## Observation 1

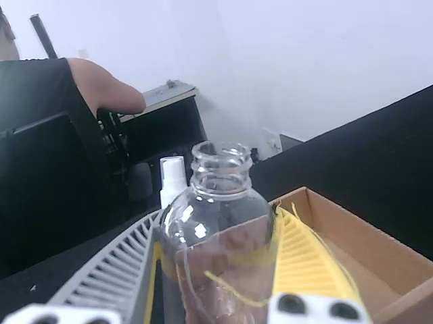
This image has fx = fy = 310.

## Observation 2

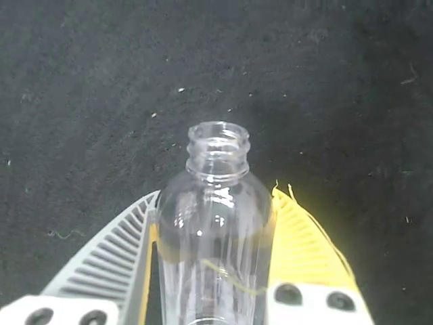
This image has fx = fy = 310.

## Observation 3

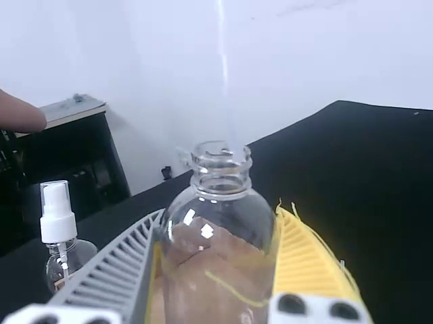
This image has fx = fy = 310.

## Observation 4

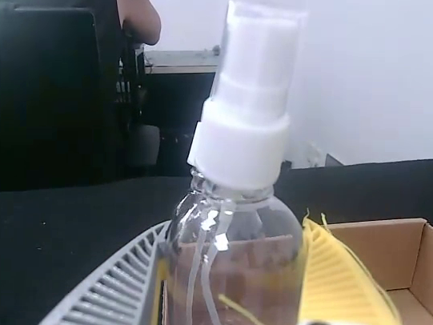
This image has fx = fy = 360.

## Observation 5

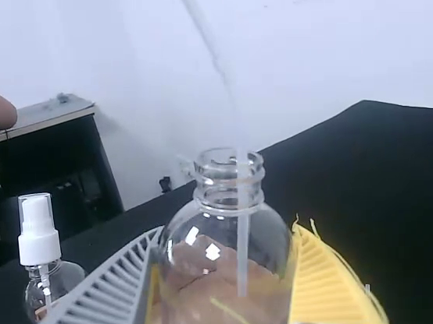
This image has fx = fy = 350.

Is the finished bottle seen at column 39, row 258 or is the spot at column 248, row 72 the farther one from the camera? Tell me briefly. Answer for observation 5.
That's the spot at column 248, row 72.
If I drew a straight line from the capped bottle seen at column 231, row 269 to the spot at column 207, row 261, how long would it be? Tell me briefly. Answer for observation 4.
Straight line: 0.3 inches.
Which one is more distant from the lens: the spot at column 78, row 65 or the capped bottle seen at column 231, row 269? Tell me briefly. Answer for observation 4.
I think the spot at column 78, row 65.
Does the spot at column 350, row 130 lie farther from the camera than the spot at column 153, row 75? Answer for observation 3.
nope
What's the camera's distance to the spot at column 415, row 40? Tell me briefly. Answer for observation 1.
It's about 28.2 inches away.
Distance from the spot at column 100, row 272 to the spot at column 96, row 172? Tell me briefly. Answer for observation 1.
Best guess: 21.9 inches.
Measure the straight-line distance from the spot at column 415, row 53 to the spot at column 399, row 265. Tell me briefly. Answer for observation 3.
About 20.2 inches.
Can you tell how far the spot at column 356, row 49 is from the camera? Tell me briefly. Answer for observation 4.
Approximately 44.8 inches.
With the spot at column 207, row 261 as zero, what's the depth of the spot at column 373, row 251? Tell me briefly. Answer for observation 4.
The spot at column 373, row 251 sits 4.5 inches further back.
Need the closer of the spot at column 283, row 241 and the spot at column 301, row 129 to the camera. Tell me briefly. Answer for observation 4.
Looks like the spot at column 283, row 241.
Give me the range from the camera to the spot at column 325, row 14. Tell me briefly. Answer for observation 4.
About 50.8 inches from the camera.
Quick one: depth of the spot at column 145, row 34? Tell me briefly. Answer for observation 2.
That's 4.9 inches.
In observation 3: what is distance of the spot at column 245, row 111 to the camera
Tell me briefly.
Looks like 42.1 inches.
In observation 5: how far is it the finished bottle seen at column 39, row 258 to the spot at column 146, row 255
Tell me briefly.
That's roughly 5.3 inches.
